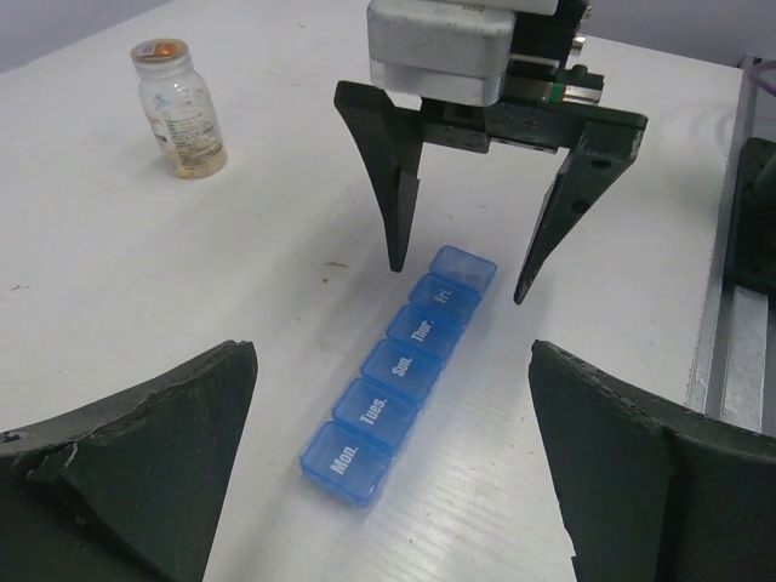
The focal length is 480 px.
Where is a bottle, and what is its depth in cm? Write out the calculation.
Pixel: (176, 100)
Edges: (149, 118), (210, 97)
Size in the image = sqrt((210 - 149)^2 + (118 - 97)^2) = 65 px
True size ≈ 4.8 cm
Distance = focal length * true size / size in the image = 480 * 4.8 / 65 = 35.4 cm
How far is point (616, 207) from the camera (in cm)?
37.8
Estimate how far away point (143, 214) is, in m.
0.366
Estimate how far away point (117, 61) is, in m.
0.531
